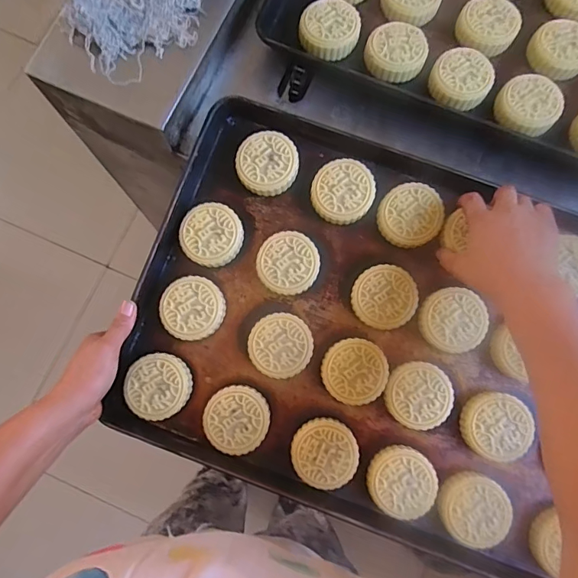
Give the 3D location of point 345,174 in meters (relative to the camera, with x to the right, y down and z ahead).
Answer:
(0.065, -0.130, 0.500)

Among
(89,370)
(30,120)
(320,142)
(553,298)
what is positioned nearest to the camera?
(553,298)

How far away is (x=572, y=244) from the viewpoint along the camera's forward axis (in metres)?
0.487

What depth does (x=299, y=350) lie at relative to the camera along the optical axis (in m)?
0.485

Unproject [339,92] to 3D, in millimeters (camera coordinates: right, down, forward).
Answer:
(65, -250, 561)

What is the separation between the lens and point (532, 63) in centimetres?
53.5

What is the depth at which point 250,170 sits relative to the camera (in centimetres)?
50.4

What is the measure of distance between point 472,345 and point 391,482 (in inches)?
6.77

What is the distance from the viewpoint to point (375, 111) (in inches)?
21.81

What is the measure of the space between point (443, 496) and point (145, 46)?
23.76 inches

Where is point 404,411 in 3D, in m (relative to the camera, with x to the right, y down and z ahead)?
(0.125, 0.133, 0.478)

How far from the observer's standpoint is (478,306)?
48.4 centimetres

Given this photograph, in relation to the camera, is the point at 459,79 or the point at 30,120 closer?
the point at 459,79

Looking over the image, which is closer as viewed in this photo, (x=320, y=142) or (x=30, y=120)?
(x=320, y=142)

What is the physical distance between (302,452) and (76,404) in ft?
0.763

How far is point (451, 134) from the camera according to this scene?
55.1cm

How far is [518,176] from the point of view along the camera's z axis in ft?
1.781

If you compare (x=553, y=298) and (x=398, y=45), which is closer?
(x=553, y=298)

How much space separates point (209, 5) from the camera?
1.704 ft

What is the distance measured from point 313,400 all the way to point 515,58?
484 millimetres

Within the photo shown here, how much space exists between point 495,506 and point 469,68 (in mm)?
487

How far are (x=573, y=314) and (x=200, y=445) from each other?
1.249 ft

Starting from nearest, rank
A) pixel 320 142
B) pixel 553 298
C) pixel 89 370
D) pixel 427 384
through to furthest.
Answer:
1. pixel 553 298
2. pixel 89 370
3. pixel 427 384
4. pixel 320 142
